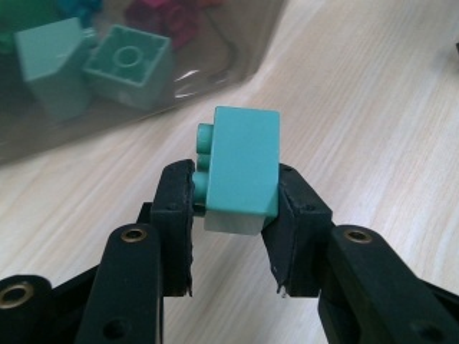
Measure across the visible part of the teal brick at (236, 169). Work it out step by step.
Actual size ~ 3.8 cm
Opposite edges: (234, 232), (238, 109)
Size in the image = sqrt((238 - 234)**2 + (232 - 109)**2) = 123 px
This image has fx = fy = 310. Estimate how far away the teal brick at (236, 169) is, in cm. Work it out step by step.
Depth = focal length * actual size / size in the image = 310 * 3.8 / 123 = 9.6 cm
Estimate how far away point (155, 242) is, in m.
0.069
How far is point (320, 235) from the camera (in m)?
0.075
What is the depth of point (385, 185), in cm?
14.9
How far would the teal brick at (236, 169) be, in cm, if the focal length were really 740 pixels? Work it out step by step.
Depth = focal length * actual size / size in the image = 740 * 3.8 / 123 = 22.9 cm
